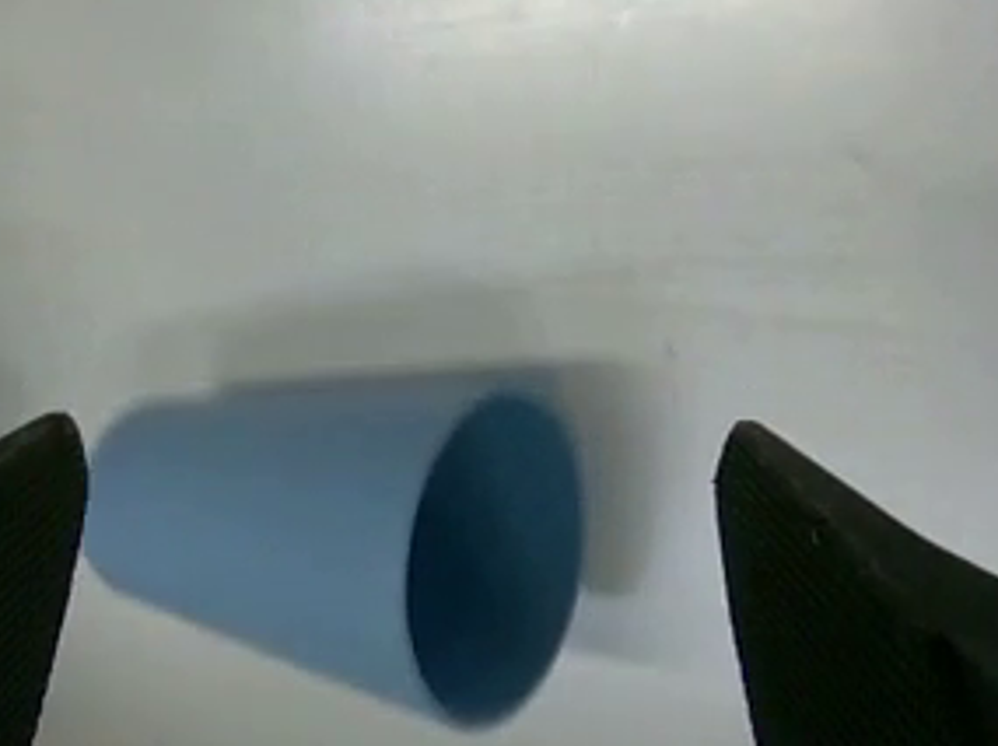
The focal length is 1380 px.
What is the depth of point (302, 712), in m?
0.45
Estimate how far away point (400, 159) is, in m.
0.39
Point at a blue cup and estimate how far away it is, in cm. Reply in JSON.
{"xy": [369, 530], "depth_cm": 33.0}
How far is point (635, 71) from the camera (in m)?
0.35
